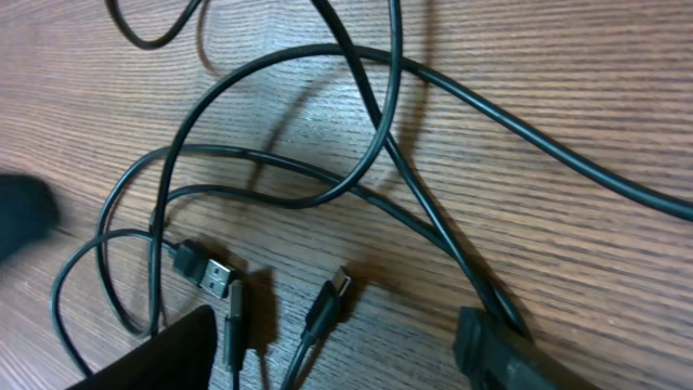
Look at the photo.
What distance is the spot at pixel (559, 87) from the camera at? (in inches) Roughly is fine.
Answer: 3 inches.
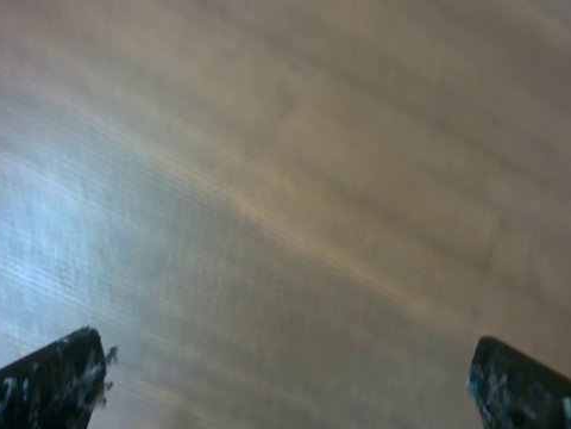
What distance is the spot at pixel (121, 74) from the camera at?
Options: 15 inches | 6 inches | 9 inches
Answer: 9 inches
